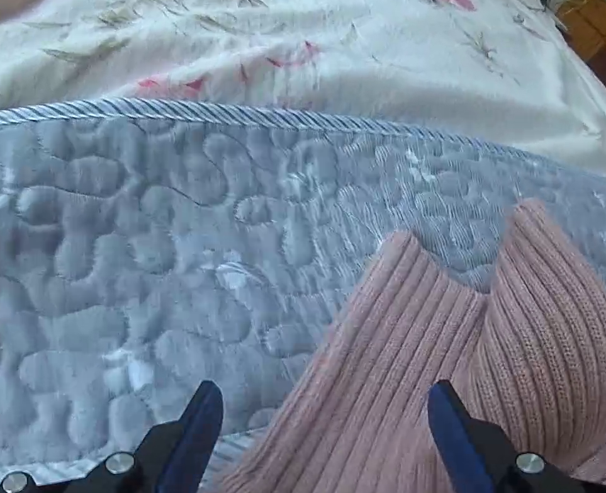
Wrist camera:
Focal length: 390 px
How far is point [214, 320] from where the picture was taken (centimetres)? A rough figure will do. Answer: 15 cm
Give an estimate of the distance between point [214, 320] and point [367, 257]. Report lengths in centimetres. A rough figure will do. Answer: 8 cm
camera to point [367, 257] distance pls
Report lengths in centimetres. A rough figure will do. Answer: 19 cm
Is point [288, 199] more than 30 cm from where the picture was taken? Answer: No
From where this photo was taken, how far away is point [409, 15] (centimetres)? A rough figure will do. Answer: 34 cm
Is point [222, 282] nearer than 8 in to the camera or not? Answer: Yes
